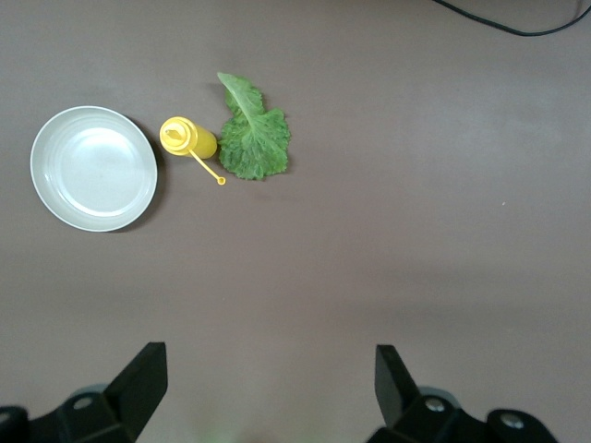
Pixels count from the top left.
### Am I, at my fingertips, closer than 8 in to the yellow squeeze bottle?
nope

